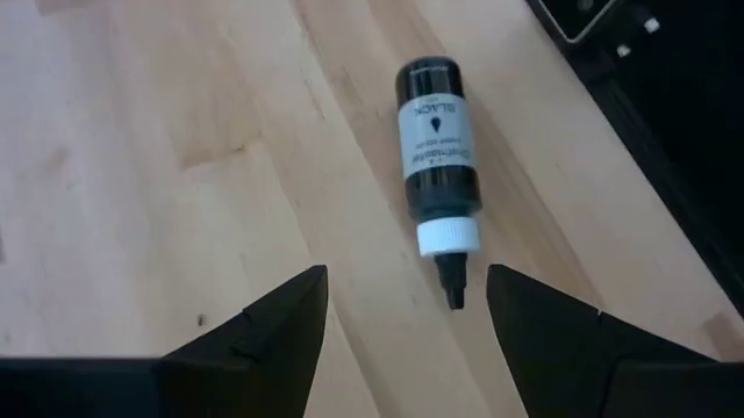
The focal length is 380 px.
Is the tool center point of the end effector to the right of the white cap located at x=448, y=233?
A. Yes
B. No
B. No
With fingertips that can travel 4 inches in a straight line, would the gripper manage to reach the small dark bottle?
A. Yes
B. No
A. Yes
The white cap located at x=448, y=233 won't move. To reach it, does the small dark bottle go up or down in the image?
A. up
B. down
B. down
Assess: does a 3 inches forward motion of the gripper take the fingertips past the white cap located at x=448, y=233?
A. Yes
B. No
A. Yes
